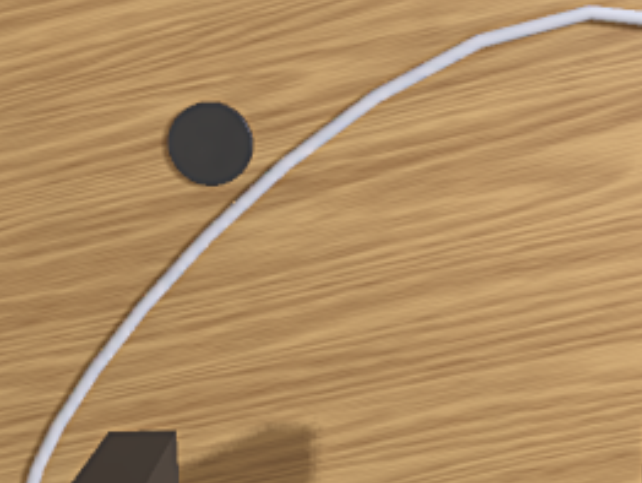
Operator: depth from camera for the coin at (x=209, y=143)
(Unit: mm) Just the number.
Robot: 212
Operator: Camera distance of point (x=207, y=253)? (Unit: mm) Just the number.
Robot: 223
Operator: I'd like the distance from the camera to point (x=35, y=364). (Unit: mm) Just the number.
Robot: 240
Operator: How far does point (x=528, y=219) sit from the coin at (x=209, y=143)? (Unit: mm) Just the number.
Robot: 86
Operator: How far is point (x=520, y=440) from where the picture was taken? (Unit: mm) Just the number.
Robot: 225
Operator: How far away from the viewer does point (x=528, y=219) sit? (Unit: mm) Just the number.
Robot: 207
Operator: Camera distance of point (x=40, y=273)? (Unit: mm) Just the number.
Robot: 232
